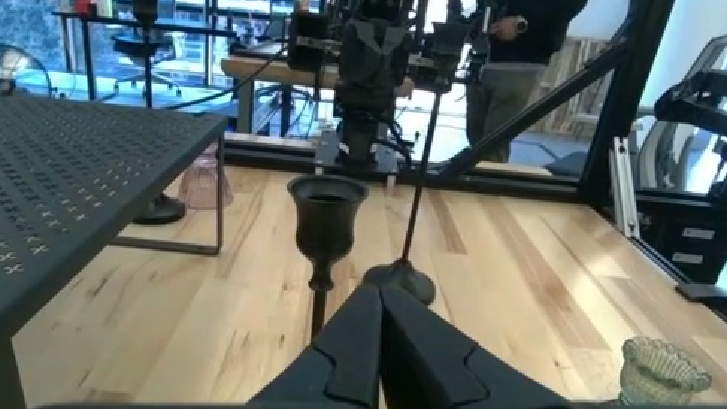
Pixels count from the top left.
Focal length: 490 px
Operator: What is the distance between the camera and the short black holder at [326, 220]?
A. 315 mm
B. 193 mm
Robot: B
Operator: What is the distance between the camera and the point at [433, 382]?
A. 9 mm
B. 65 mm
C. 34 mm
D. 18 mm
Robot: B
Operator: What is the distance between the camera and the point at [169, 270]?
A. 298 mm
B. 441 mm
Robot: B
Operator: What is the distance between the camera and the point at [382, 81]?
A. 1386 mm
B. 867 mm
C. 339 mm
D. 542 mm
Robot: D
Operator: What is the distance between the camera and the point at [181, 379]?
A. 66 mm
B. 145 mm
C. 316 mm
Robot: C
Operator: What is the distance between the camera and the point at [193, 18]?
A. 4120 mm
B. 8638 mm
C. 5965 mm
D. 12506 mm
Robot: A
